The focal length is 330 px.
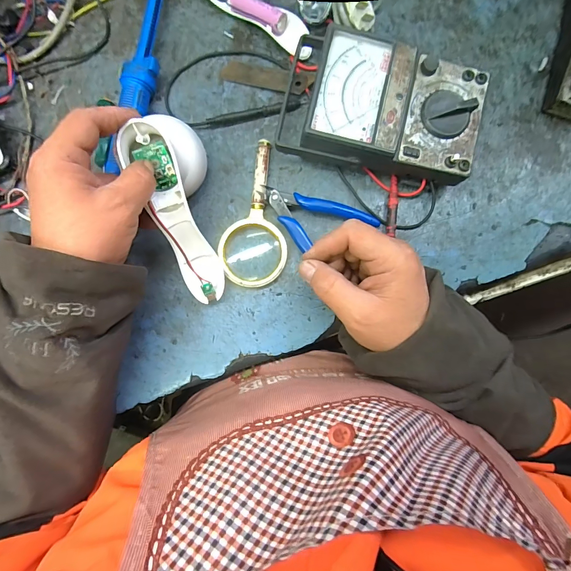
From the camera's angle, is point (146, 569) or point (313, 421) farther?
point (313, 421)

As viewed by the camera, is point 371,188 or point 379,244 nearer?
point 379,244

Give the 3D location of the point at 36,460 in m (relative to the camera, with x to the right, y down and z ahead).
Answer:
(-0.178, 0.125, 0.239)

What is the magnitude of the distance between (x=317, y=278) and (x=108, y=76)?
332mm

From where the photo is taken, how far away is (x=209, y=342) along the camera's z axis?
0.336 meters

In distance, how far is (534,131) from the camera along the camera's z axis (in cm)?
36.0

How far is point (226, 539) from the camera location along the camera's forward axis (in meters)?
0.168

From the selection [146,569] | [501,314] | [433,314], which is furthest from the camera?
[501,314]

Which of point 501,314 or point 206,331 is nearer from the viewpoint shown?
point 206,331

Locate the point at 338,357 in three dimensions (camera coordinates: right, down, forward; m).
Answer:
(0.056, 0.077, 0.354)

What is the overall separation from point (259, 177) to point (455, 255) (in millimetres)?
218

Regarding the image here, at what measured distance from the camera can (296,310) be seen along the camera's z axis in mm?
339

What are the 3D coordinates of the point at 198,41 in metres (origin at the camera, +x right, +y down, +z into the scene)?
(-0.096, -0.270, 0.369)

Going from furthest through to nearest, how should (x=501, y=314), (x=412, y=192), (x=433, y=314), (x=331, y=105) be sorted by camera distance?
(x=501, y=314), (x=412, y=192), (x=331, y=105), (x=433, y=314)

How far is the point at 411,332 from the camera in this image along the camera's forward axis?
25.6cm

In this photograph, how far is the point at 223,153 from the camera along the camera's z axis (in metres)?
0.356

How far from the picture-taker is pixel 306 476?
0.193 metres

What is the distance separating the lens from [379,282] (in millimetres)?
254

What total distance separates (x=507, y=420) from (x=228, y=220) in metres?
0.311

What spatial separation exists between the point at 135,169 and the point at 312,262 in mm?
157

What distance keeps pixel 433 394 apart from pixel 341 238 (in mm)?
155

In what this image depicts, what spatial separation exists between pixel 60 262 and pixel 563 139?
486 millimetres

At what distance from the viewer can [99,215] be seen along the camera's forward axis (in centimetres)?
23.1
